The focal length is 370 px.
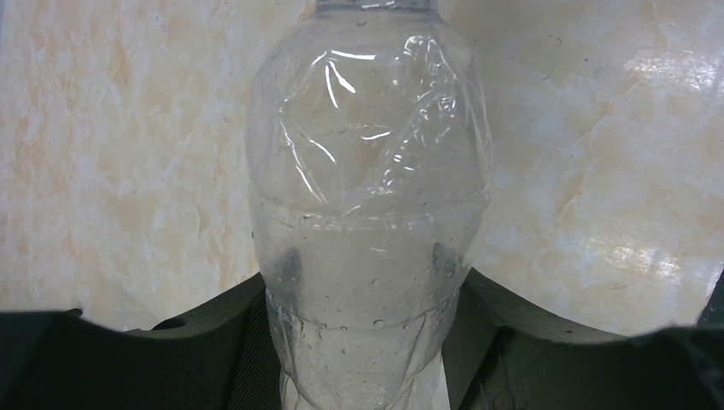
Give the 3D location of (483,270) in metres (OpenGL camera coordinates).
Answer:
(0.066, -0.035, -0.199)

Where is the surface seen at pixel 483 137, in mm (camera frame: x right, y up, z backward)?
(65, 36, -197)

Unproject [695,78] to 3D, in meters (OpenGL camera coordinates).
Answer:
(0.144, 0.054, -0.156)

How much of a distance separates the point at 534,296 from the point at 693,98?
0.11 meters

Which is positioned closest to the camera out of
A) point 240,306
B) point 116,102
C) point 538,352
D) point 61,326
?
point 61,326

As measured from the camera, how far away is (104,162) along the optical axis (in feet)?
1.18

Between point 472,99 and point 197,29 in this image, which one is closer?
point 472,99

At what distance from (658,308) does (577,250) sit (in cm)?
4.1

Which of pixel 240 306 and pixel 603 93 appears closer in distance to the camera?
pixel 240 306

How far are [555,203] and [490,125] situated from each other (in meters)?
0.05

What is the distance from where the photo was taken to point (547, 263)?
184 mm

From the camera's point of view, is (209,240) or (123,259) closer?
(209,240)

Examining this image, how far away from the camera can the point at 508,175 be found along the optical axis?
19.2cm

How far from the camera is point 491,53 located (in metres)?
0.19

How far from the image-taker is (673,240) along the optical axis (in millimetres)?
161

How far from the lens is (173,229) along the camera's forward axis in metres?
0.32

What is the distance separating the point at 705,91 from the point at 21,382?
22.3cm

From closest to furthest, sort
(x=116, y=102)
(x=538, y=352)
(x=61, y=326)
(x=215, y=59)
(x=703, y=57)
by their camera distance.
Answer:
1. (x=61, y=326)
2. (x=538, y=352)
3. (x=703, y=57)
4. (x=215, y=59)
5. (x=116, y=102)

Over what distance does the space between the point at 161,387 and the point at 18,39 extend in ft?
1.88

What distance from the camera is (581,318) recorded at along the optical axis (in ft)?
0.58

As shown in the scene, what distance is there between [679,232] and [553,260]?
53 millimetres

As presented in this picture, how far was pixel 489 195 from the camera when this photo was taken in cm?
19.6

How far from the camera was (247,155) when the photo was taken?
0.27 meters
